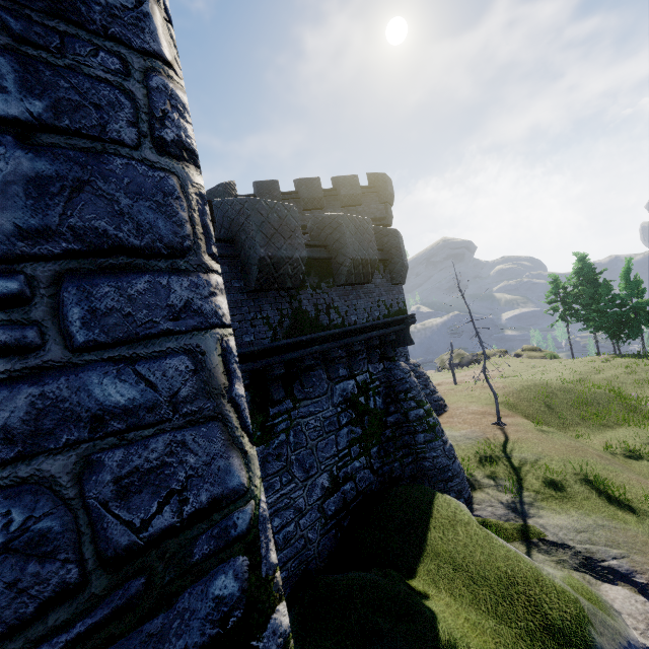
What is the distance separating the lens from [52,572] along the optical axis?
0.99m

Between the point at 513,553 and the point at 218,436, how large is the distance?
880cm

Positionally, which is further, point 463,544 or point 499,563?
point 463,544

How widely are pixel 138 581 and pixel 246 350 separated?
19.1ft

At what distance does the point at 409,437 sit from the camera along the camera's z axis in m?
10.9

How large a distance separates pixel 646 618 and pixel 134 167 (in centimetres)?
1166

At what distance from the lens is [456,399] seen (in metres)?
22.5

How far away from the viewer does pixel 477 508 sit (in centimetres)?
1065

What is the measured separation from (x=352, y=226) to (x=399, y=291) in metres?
3.64

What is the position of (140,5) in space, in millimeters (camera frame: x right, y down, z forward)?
(-822, -1424, 1449)

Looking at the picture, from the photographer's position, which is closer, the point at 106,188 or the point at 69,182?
the point at 69,182

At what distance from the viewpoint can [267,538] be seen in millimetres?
1563

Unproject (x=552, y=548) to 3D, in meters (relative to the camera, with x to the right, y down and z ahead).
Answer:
(6.17, 6.06, 8.79)

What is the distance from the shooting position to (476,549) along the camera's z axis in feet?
24.7

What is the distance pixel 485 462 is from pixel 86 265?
1501 centimetres

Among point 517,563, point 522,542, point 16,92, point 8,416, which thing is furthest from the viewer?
point 522,542

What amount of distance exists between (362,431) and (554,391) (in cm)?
1785

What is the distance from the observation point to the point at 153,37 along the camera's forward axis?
147 cm

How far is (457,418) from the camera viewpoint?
1822 centimetres

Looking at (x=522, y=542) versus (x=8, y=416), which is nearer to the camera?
(x=8, y=416)

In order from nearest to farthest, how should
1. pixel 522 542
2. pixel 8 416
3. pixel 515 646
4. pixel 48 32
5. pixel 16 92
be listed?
1. pixel 8 416
2. pixel 16 92
3. pixel 48 32
4. pixel 515 646
5. pixel 522 542

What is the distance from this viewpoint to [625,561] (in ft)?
26.4

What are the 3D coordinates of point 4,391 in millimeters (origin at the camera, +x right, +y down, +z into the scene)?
(-963, 203, 977)
